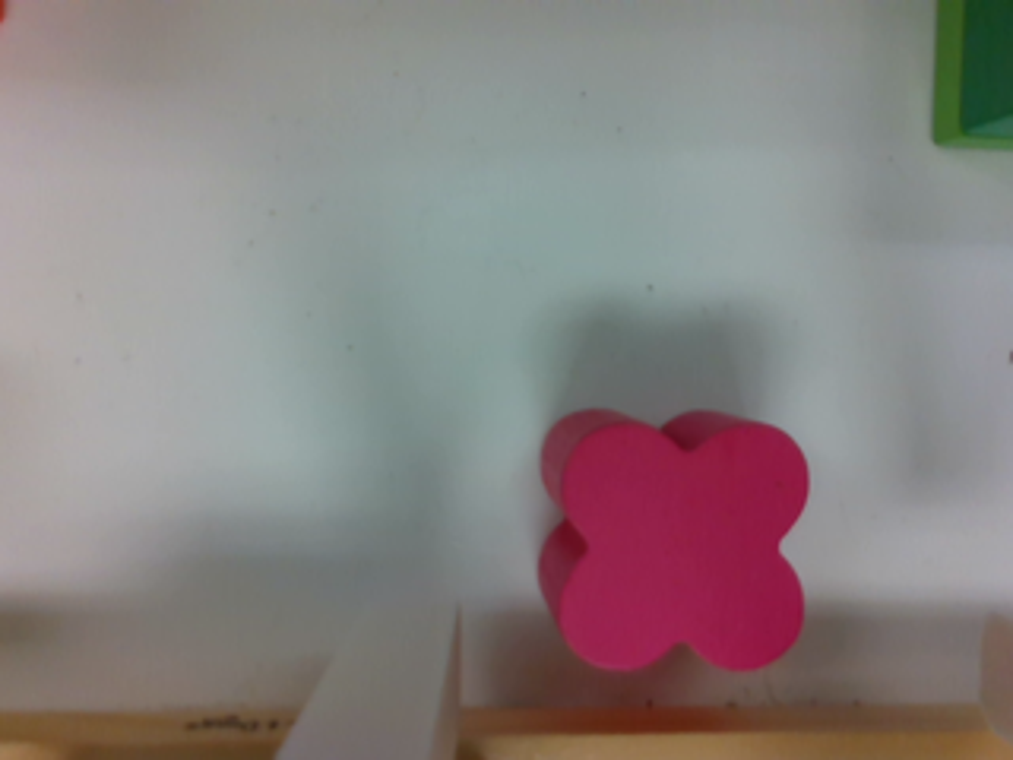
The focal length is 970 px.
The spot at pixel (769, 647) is 0.027 metres above the table.
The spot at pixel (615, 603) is 0.027 metres above the table.
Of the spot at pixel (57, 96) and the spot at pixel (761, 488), the spot at pixel (57, 96) is lower.
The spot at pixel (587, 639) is 0.027 metres above the table.
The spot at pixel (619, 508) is 0.027 metres above the table.
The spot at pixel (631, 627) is 0.027 metres above the table.
